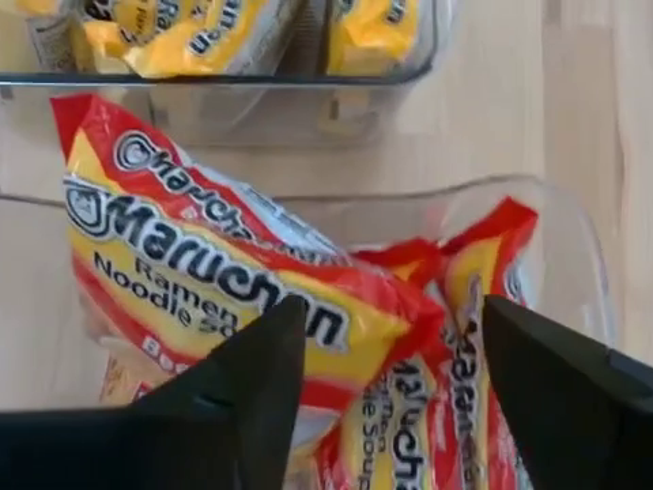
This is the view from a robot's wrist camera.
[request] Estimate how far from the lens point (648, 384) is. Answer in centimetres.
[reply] 6.2 cm.
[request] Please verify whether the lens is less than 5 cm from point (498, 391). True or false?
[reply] False.
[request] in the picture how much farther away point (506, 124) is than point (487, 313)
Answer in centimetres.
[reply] 16.8 cm.
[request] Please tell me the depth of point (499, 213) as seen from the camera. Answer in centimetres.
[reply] 15.0 cm.
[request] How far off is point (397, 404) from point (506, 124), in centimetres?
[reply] 19.2 cm.
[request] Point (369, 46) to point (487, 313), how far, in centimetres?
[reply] 11.8 cm.
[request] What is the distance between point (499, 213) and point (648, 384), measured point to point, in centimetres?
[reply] 9.5 cm.
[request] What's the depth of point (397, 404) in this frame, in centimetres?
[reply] 15.9 cm.
